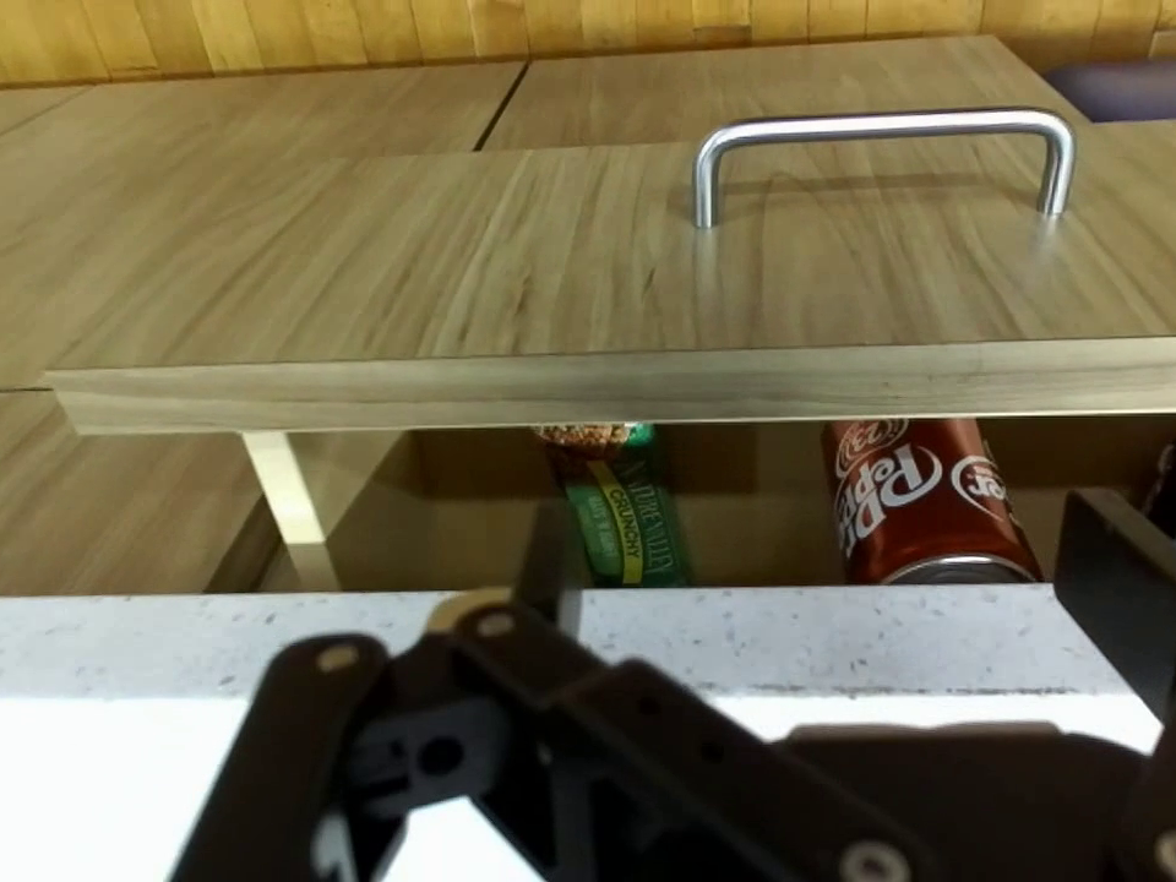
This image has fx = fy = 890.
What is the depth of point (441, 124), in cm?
71.8
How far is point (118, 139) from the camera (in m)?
0.741
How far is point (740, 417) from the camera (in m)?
0.219
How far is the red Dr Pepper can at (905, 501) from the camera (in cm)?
28.0
